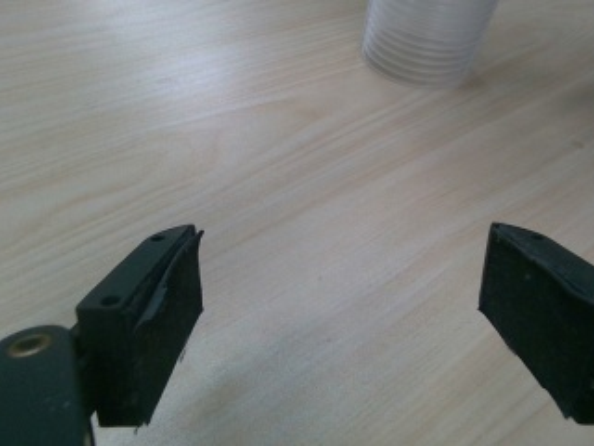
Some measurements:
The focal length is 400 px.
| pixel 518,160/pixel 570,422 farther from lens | Pixel 518,160. |
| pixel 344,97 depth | 228mm. |
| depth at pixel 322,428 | 128mm. |
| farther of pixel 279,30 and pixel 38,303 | Pixel 279,30. |
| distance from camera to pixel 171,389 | 131mm. |
